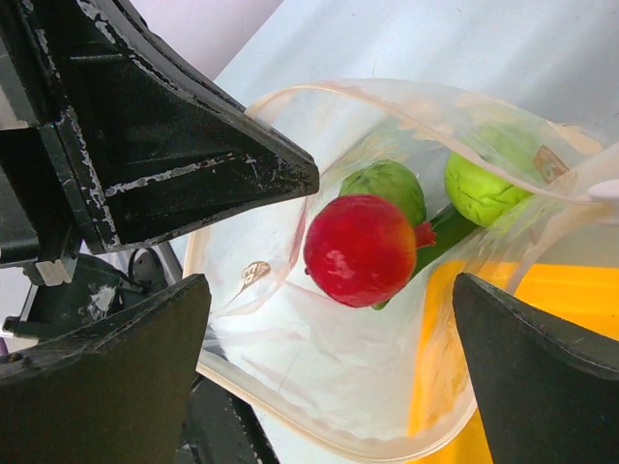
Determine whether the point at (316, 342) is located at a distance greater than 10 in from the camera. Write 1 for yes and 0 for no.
1
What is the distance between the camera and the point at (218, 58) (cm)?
The point at (218, 58) sits about 64 cm away.
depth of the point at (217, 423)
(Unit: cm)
Roughly 40 cm.
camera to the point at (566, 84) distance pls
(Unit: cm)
Its depth is about 33 cm.
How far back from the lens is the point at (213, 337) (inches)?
About 17 in from the camera.
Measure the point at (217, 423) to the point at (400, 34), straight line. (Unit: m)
My estimate is 0.44 m.
